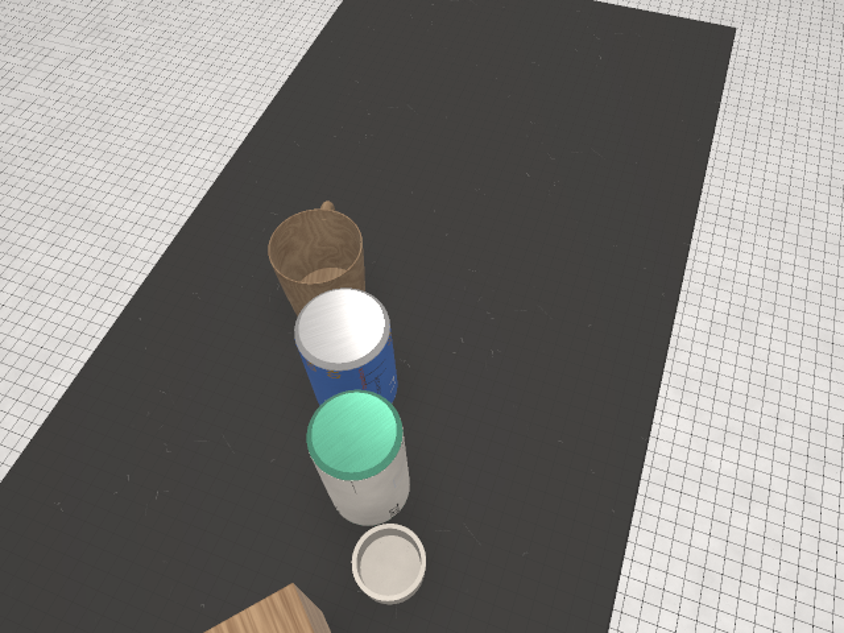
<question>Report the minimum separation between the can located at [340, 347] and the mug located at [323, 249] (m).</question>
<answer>~0.025 metres</answer>
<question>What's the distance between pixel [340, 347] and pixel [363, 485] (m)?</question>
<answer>~0.107 metres</answer>
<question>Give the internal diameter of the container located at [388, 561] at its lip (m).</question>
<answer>~0.049 metres</answer>
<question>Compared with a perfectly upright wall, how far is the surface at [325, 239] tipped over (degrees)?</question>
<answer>~4 degrees</answer>
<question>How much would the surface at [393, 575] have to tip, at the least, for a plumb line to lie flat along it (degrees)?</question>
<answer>~90 degrees</answer>
